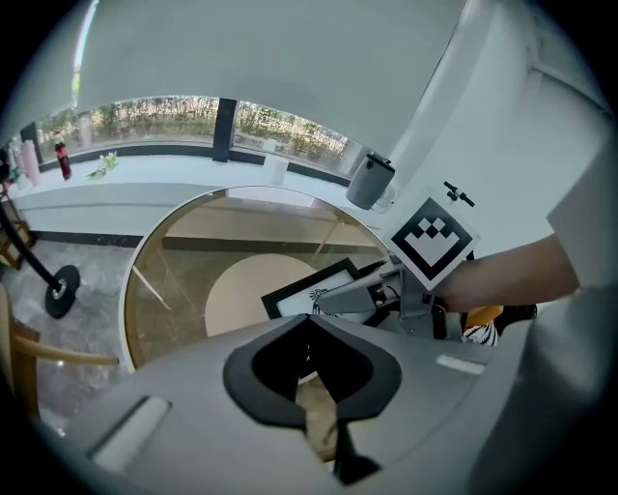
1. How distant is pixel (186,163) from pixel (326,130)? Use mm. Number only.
805
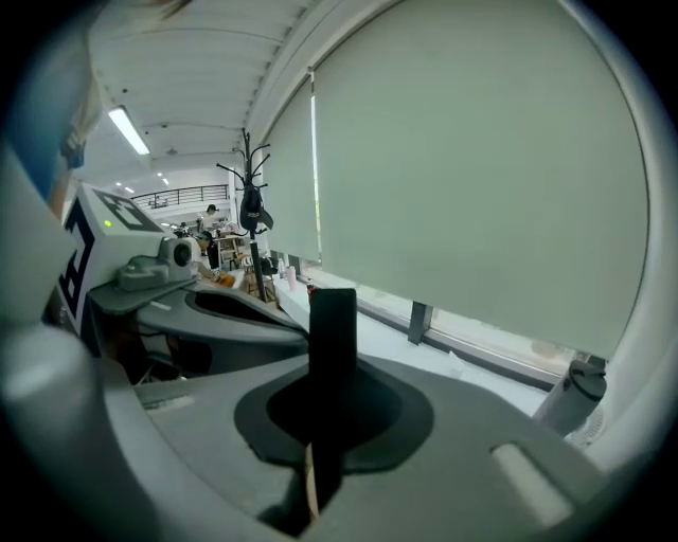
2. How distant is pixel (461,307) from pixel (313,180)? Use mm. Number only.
1373
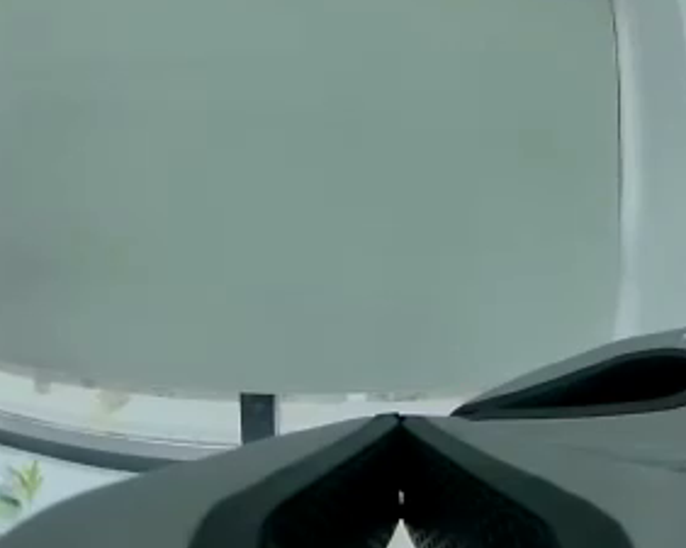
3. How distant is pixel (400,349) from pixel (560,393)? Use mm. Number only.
705
